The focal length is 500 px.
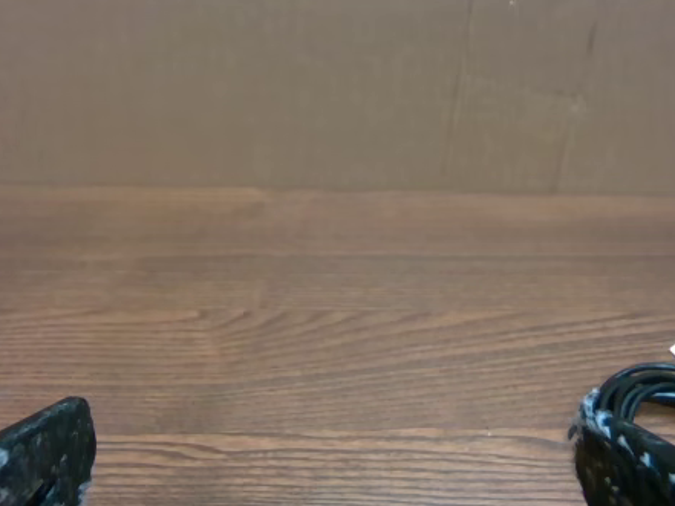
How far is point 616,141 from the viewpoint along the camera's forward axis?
0.612m

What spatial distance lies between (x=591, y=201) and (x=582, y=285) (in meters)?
0.211

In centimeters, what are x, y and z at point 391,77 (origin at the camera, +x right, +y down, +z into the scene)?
(6.1, -20.1, 56.7)

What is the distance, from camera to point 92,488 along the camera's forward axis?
0.865 ft

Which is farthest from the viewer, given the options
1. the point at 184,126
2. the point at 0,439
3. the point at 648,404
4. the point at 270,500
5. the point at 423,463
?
the point at 184,126

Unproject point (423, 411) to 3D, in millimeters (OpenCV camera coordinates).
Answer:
(55, 102, 316)

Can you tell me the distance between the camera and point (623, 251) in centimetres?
50.9

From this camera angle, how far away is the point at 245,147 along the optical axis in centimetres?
60.2

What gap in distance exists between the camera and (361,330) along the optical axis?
0.385 metres

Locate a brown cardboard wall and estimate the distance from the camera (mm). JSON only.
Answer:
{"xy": [342, 77], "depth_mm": 565}

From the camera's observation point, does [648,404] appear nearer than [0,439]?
No

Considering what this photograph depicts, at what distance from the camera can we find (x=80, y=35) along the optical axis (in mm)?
538

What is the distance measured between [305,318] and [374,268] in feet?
0.323

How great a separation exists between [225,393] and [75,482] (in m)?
0.241

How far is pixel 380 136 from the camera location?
1.970ft

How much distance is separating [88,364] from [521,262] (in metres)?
0.385

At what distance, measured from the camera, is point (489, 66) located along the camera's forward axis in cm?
56.4

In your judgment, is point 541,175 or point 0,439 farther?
point 541,175
